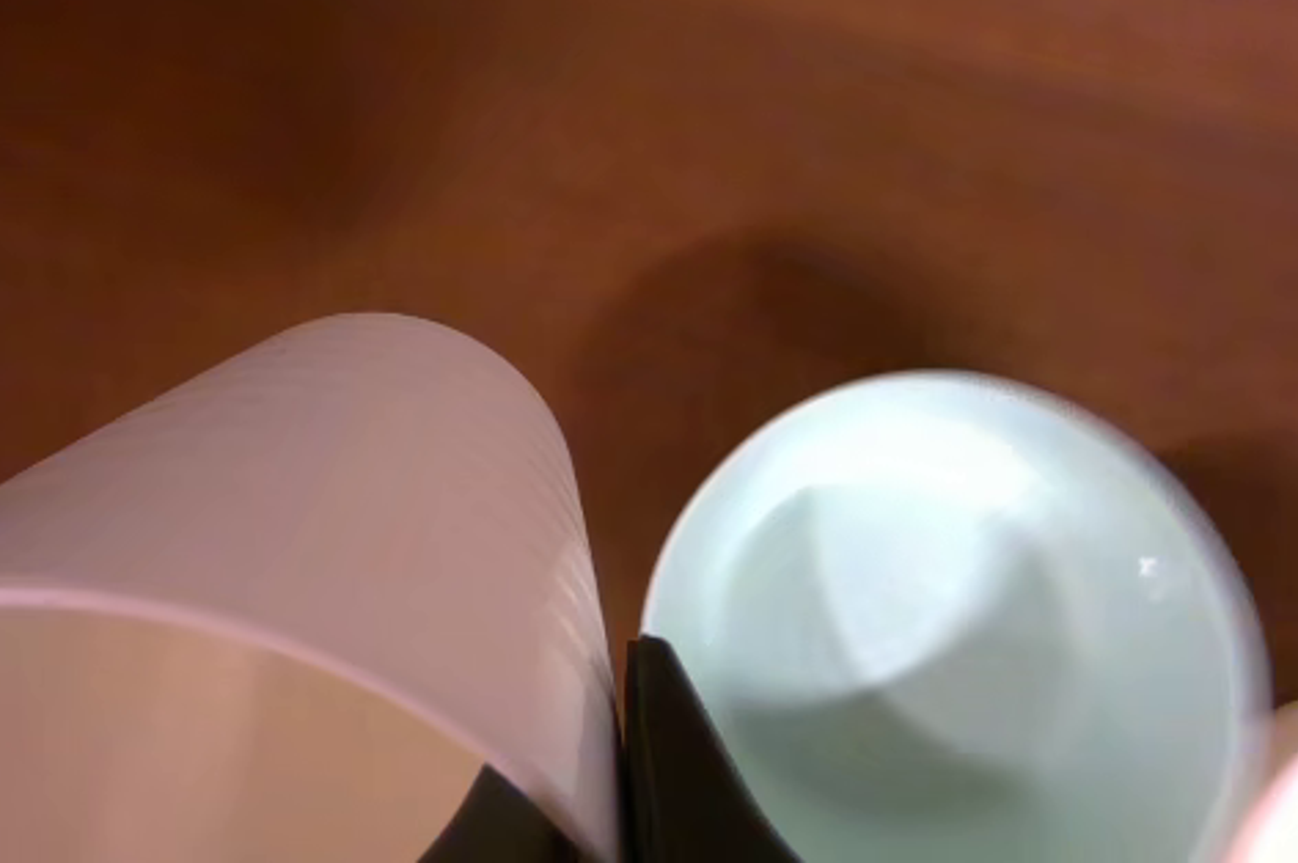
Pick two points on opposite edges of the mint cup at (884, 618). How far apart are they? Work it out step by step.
True span: about 12.9 cm
Endpoints: (644, 618), (1252, 618)
Apparent span = 1252 - 644 = 608 px
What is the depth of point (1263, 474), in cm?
21.9
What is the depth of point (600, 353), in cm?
24.5
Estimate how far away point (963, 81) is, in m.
0.24
